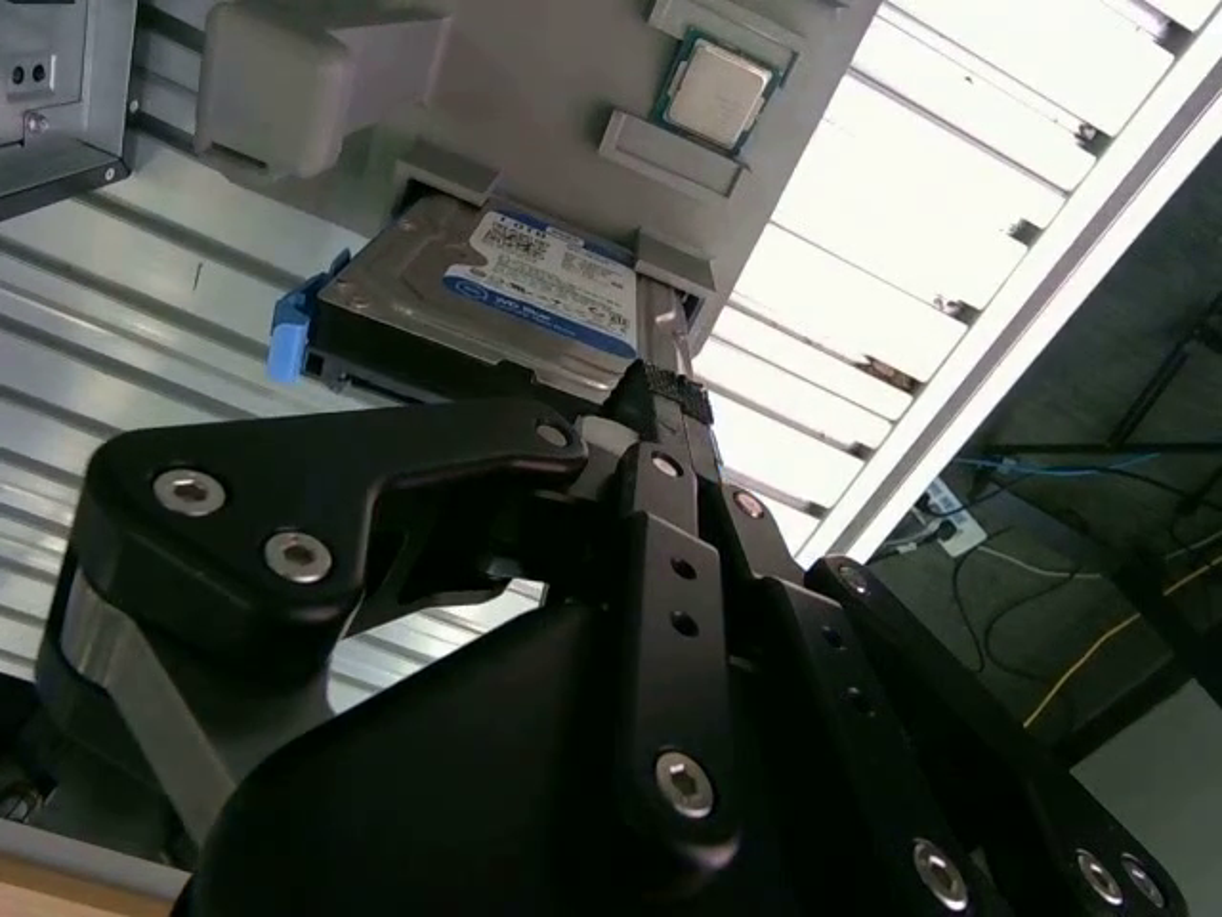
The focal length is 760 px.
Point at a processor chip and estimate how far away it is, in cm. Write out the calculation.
Position in the image: (715, 100)
Endpoints: (674, 75), (756, 112)
Apparent size = sqrt((756 - 674)^2 + (112 - 75)^2) = 90 px
True size ≈ 3.3 cm
Distance = focal length * true size / apparent size = 760 * 3.3 / 90 = 27.9 cm
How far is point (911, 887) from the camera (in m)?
0.062
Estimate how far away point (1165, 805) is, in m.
1.529
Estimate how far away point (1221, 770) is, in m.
1.463
